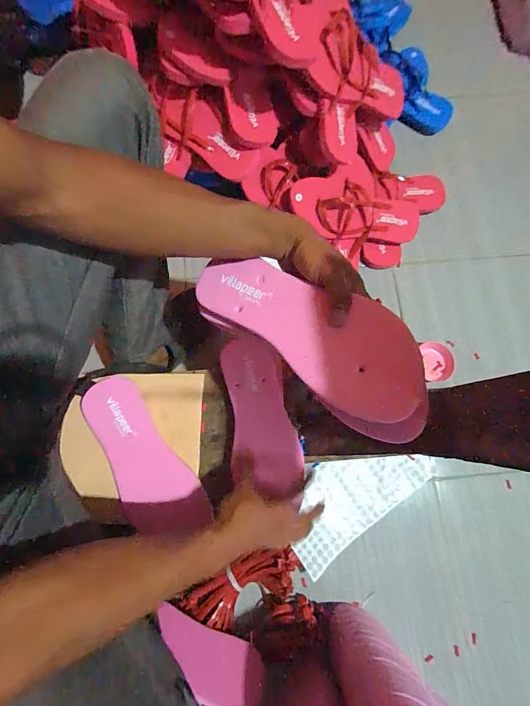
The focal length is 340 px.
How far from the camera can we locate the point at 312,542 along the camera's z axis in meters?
0.534

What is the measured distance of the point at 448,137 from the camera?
0.751 m

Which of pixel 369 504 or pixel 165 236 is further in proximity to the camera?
pixel 369 504

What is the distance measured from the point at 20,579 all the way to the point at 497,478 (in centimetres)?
66.7

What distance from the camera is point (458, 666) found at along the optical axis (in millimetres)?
516

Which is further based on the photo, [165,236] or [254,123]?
[254,123]

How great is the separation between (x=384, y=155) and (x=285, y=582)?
2.495ft

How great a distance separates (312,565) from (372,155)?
71.7 centimetres

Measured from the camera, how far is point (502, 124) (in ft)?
2.404

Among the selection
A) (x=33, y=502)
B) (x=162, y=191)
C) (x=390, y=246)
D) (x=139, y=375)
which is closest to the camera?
(x=162, y=191)

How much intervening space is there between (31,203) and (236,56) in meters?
0.396

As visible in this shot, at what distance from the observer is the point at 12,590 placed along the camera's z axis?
24.0 centimetres

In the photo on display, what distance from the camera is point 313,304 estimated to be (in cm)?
32.6

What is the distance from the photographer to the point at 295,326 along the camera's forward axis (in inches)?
12.84

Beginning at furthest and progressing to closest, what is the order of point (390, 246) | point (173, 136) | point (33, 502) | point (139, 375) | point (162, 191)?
point (390, 246) → point (173, 136) → point (139, 375) → point (33, 502) → point (162, 191)

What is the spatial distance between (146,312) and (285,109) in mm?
378

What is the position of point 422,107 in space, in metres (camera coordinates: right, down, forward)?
(0.324, -0.505, 0.705)

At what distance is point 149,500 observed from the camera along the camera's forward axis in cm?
44.5

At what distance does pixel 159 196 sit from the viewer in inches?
11.73

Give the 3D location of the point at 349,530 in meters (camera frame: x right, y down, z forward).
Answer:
(0.137, 0.288, 0.556)

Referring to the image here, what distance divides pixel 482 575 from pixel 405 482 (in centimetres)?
18.9

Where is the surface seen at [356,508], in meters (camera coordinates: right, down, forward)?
(0.152, 0.259, 0.569)
